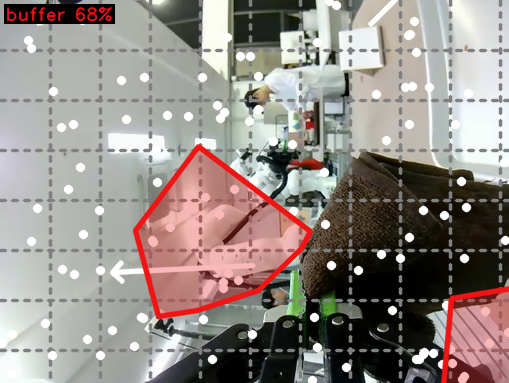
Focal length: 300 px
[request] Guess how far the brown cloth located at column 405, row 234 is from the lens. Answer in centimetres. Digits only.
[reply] 10.4
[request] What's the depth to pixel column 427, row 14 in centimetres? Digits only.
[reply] 32.1
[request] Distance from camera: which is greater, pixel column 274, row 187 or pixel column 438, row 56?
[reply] pixel column 274, row 187
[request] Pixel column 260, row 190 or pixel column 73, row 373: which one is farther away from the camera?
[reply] pixel column 73, row 373
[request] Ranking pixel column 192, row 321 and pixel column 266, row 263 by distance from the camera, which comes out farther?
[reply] pixel column 192, row 321
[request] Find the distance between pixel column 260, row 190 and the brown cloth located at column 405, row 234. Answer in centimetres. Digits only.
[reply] 115.2
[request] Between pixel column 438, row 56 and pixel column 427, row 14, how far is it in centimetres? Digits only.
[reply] 6.8
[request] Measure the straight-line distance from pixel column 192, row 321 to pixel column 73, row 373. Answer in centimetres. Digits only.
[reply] 244.0
